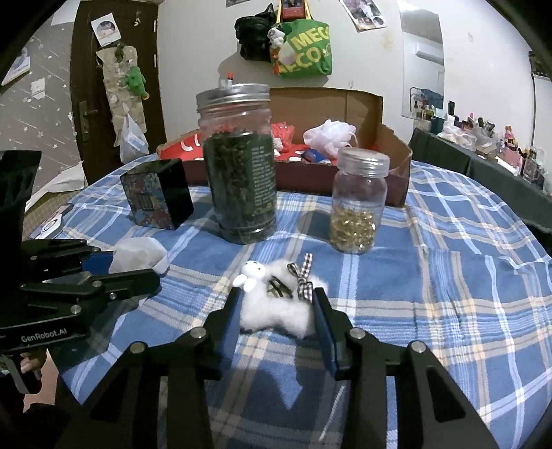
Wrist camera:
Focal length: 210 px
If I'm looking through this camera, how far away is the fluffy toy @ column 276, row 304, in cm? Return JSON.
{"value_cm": 11.4}
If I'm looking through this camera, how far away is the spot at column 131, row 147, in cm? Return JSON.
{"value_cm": 100.9}
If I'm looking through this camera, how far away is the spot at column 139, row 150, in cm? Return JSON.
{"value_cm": 105.1}
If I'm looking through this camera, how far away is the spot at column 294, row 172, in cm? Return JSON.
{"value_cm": 23.3}
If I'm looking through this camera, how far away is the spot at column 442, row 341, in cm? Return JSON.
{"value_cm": 9.2}
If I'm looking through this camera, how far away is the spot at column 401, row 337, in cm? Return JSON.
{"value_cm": 10.2}
